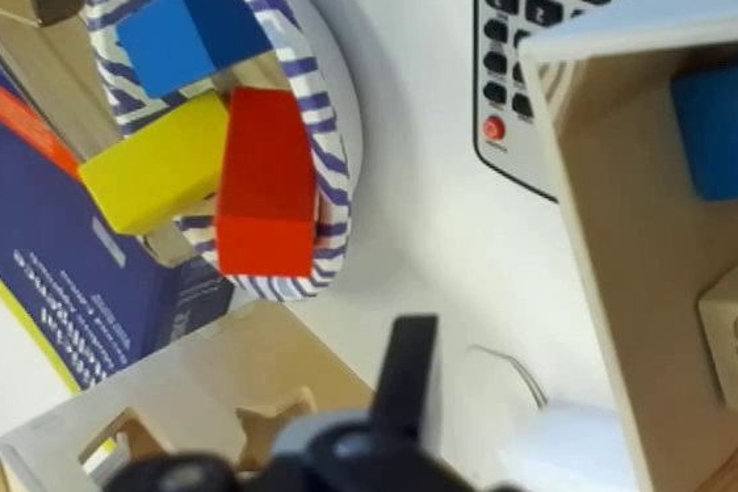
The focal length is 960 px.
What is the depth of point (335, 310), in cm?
40.0
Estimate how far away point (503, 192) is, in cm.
29.5
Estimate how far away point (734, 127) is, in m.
0.210
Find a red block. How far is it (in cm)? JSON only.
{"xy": [264, 200], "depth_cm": 30.6}
